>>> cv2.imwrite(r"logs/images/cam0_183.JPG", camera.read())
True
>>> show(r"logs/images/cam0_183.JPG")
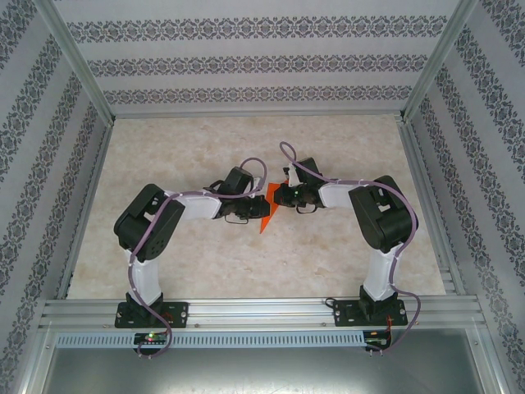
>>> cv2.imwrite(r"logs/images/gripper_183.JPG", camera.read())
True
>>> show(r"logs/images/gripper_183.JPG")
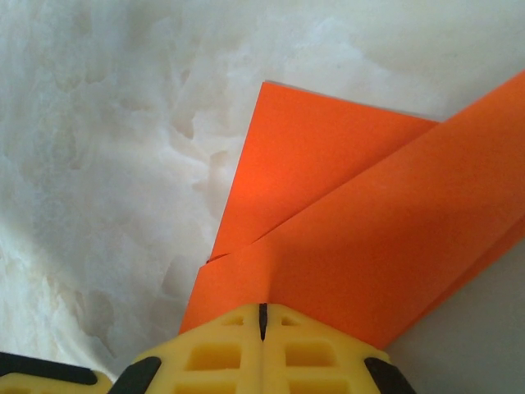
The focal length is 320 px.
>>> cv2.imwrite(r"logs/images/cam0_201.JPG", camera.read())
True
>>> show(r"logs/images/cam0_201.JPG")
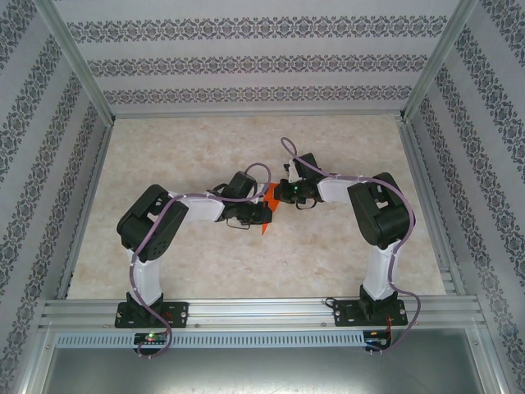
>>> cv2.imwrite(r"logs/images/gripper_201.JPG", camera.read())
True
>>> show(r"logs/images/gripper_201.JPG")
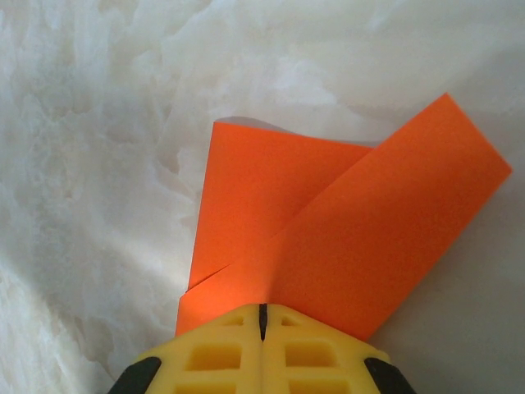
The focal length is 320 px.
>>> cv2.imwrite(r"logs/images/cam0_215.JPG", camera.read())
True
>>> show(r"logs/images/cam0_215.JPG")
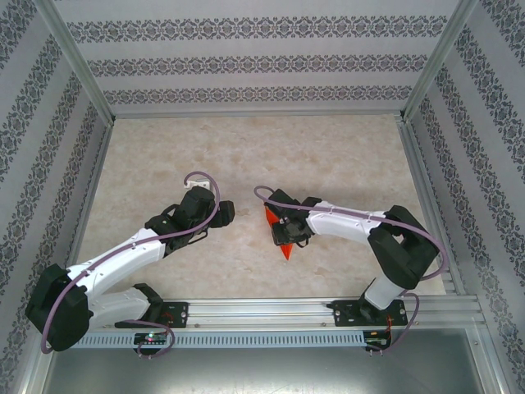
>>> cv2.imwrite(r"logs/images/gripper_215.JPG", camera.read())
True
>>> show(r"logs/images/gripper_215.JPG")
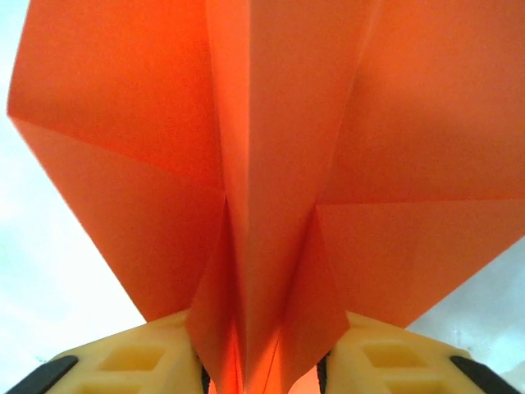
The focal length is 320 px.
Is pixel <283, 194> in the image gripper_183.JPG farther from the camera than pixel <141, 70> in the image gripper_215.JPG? yes
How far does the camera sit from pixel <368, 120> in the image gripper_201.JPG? 76 mm
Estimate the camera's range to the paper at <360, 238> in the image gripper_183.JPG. 77 mm
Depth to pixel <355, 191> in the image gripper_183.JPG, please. 77 mm
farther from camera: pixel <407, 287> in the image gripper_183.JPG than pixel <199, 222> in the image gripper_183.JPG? no
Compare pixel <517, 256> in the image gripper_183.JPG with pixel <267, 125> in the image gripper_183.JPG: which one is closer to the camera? pixel <517, 256> in the image gripper_183.JPG
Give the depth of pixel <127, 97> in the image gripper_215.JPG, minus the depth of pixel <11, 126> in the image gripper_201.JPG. -146 mm
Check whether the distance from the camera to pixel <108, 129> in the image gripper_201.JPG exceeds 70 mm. yes
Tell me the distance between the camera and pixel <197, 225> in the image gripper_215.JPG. 77 mm
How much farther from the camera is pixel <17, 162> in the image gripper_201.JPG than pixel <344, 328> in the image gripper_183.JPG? 131 mm
